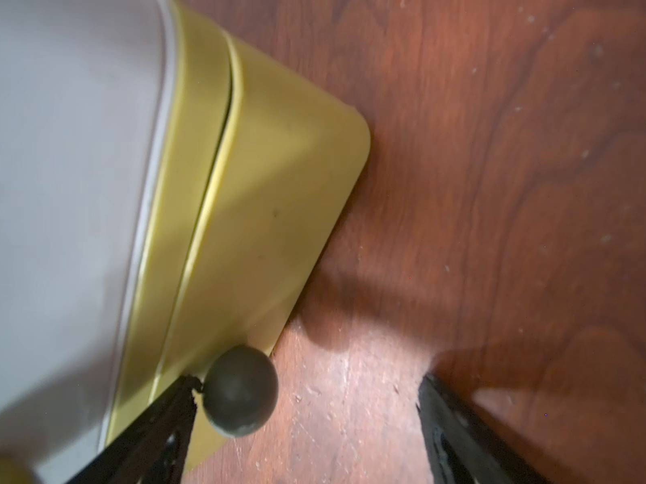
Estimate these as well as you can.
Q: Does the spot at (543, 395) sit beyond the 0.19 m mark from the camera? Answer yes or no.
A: No
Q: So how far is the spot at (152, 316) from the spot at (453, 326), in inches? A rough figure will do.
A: 3 in
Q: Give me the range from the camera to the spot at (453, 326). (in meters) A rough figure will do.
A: 0.09 m
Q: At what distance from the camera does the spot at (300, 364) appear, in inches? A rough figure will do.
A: 5 in
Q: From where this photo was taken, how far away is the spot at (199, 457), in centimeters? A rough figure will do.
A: 13 cm
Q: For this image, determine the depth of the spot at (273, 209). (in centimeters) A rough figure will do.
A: 8 cm
